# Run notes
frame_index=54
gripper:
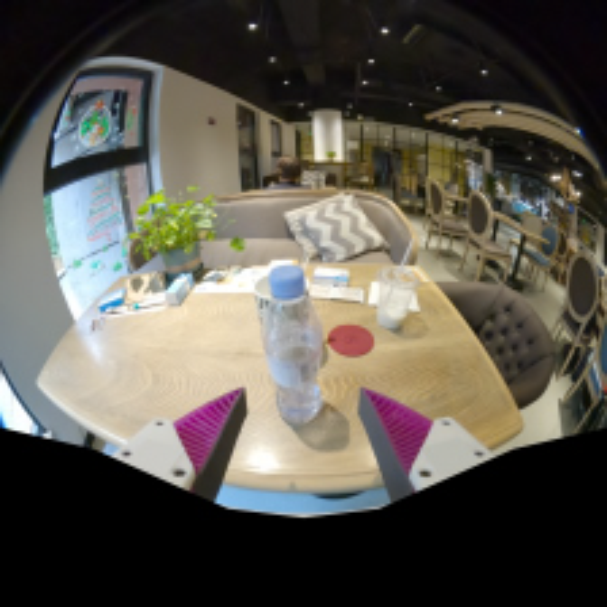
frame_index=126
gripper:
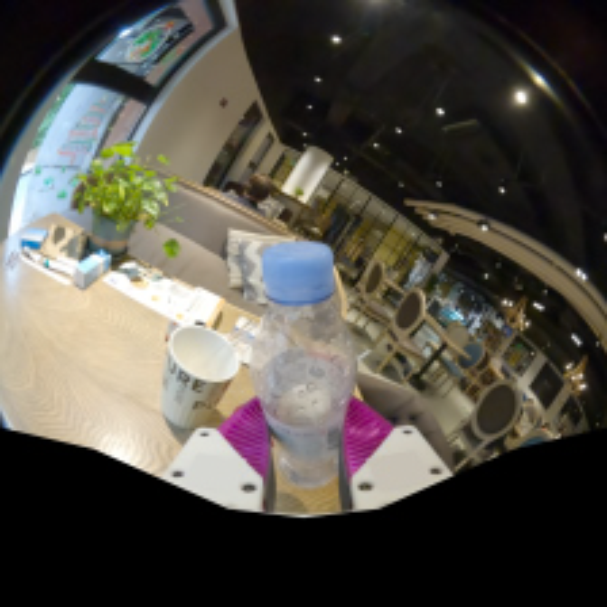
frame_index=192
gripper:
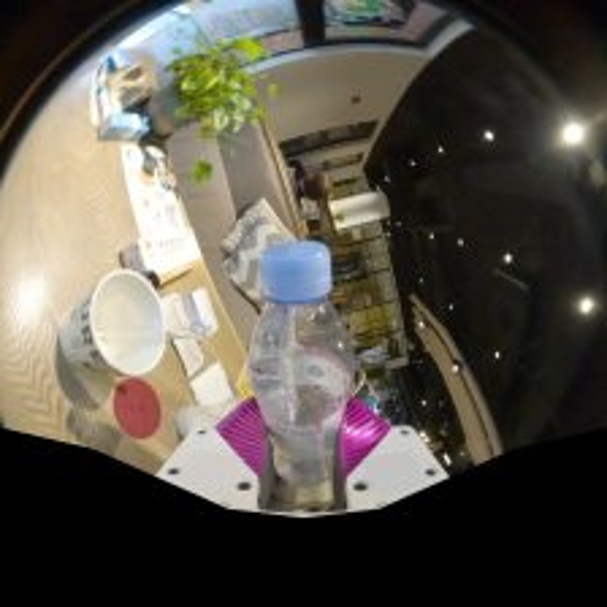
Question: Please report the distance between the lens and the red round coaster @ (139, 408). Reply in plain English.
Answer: It's roughly 9.5 inches from the lens.

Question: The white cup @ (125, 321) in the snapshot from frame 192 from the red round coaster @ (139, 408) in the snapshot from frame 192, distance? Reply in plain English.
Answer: Just about 5.9 inches.

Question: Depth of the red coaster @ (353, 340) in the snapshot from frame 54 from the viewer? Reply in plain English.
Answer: 17.5 inches, roughly.

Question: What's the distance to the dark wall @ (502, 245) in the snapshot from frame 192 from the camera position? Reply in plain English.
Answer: Close to 81.1 inches.

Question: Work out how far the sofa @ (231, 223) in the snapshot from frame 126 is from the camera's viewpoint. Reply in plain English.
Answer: I'd say 53.2 inches.

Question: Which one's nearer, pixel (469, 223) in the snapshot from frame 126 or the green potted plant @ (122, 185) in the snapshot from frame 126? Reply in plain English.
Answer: The green potted plant @ (122, 185) in the snapshot from frame 126 is closest.

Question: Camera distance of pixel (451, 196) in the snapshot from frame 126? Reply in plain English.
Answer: The camera is 141.6 inches from pixel (451, 196) in the snapshot from frame 126.

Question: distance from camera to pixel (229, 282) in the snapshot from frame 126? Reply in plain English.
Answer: Maybe 47.8 inches.

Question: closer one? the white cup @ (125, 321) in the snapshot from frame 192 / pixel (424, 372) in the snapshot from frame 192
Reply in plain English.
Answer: The white cup @ (125, 321) in the snapshot from frame 192 is closest.

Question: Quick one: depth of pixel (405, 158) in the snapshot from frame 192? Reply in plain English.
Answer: 146.2 inches.

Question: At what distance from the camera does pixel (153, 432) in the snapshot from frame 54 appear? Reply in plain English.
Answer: The camera is 3.1 inches from pixel (153, 432) in the snapshot from frame 54.

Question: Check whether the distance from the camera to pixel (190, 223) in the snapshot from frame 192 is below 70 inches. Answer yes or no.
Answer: yes

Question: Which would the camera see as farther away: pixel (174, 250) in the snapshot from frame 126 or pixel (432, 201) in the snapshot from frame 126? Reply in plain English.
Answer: I'd go with pixel (432, 201) in the snapshot from frame 126.

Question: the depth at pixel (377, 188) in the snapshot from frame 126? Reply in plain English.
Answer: 202.9 inches, roughly.

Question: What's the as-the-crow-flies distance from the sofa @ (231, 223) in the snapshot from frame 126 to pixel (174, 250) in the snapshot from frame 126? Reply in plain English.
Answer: 36.3 inches or so.

